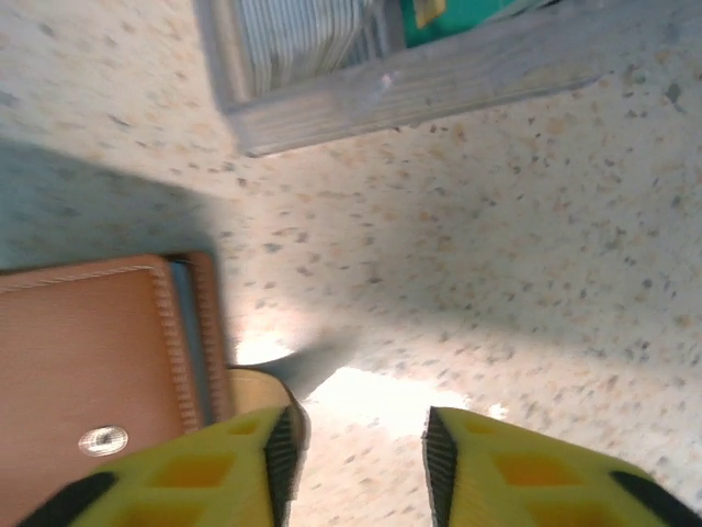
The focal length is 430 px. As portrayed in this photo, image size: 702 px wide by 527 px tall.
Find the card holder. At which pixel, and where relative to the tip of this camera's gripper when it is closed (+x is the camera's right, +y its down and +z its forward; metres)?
(93, 351), offset (-0.075, -0.011, 0.028)

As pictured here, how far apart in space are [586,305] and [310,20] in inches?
3.96

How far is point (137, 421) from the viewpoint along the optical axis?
12.5cm

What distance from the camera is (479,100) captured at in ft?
0.362

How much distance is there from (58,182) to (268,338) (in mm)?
84

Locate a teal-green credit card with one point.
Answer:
[466,13]

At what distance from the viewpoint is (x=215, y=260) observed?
133mm

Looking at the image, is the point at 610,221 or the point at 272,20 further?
the point at 610,221

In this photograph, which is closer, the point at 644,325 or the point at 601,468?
the point at 601,468

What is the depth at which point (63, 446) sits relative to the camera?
122mm

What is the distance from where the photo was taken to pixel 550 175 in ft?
0.365

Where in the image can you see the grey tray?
(417,88)

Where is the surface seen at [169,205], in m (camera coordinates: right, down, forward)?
(-0.057, -0.019, 0.132)

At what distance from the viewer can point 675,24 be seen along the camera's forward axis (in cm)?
10.0

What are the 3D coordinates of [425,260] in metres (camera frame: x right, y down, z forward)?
(0.020, -0.002, 0.122)

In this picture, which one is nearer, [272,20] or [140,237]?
[272,20]

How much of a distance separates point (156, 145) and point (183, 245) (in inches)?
1.22

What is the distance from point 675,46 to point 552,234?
0.051 m

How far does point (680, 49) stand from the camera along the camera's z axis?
101 millimetres

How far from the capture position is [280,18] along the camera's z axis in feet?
0.198
